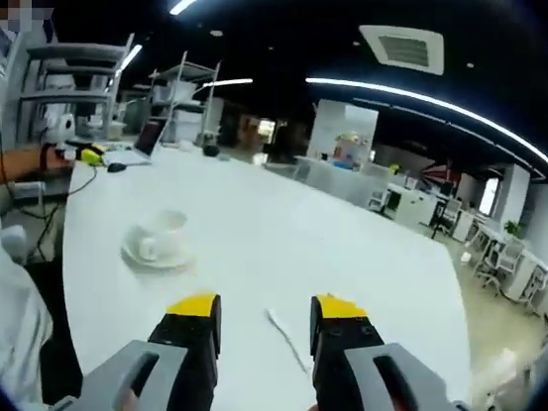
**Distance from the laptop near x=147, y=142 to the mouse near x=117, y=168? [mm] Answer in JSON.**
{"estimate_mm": 331}

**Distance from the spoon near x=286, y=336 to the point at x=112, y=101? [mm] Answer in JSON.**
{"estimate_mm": 2606}

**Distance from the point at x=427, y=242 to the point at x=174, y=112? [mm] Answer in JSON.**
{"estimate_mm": 3024}

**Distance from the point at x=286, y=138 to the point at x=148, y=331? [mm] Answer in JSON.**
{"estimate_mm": 5538}

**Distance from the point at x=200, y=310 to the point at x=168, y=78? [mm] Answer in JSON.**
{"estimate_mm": 3743}

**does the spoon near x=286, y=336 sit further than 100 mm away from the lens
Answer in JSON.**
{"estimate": true}

